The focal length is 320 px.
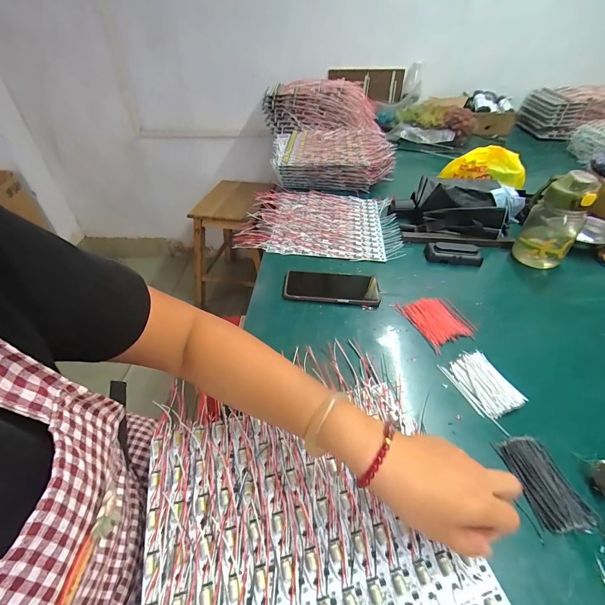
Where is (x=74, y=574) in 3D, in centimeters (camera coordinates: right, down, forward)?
(-13.3, 15.8, 18.7)

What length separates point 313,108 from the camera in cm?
112.0

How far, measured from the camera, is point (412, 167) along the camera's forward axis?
3.842ft

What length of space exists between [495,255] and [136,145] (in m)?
1.626

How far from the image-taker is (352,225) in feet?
2.409

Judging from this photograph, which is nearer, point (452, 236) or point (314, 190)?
point (452, 236)

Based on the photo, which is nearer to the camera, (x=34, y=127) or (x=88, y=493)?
(x=88, y=493)

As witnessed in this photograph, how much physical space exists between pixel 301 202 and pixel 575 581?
760 mm

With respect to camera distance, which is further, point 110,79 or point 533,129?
point 110,79

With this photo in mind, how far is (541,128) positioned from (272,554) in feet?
4.591

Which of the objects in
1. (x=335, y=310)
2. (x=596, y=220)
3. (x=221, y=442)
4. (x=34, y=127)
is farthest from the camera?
(x=34, y=127)

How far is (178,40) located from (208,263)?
1.015 m

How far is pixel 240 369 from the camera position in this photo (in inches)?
12.47

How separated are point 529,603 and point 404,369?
0.243 meters

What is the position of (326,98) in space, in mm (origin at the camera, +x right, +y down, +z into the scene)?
(81, -697, 1098)

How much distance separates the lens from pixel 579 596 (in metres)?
0.273

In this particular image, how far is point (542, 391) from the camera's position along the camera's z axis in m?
0.418

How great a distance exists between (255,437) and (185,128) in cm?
148.7

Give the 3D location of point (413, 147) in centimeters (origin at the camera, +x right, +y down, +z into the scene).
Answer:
(39.2, -54.7, 113.4)

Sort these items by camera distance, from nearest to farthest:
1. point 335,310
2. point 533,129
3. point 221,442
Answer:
point 221,442 < point 335,310 < point 533,129

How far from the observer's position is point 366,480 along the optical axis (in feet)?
0.803

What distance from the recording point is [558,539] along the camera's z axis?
301 mm

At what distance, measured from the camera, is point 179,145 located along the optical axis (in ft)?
4.858
